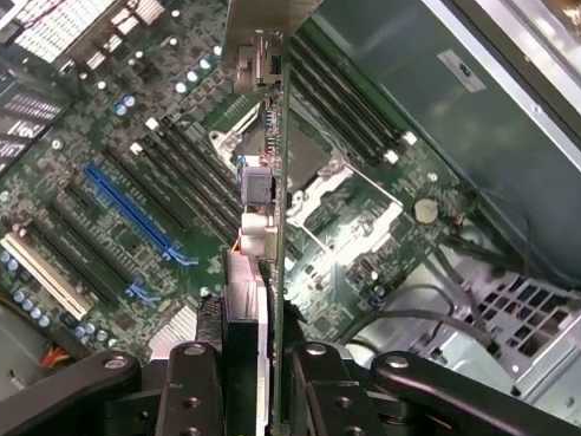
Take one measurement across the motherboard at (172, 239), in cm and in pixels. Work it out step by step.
True span ≈ 31.4 cm
Endpoints: (67, 349), (347, 59)
Apparent span = √((347 - 67)² + (349 - 59)²) = 403 px
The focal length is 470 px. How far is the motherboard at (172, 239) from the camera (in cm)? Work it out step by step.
Depth = focal length × true span / apparent span = 470 × 31.4 / 403 = 36.6 cm
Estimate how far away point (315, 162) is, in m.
0.368
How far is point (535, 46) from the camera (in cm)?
40.1
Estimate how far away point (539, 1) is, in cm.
40.1
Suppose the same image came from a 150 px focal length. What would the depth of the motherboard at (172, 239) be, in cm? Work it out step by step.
Depth = focal length × true span / apparent span = 150 × 31.4 / 403 = 11.7 cm
